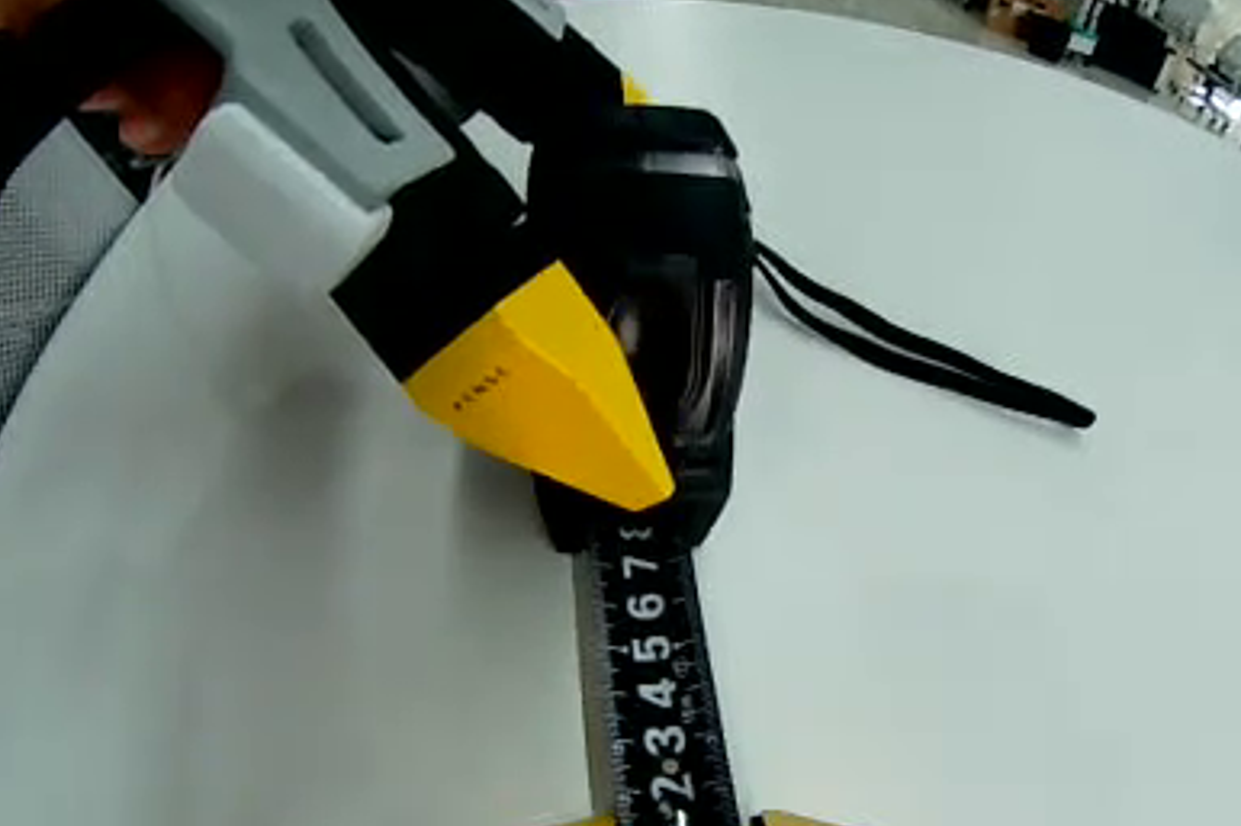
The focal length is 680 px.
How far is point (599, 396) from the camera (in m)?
0.105
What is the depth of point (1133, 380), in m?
0.224
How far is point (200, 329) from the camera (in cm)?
19.0
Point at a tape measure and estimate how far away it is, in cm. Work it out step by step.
Location: (654, 702)
Edges: (597, 721), (713, 698)
Apparent span = √((713 − 597)² + (721 − 698)²) = 118 px
True span ≈ 2.3 cm
Depth = focal length × true span / apparent span = 680 × 2.3 / 118 = 13.3 cm
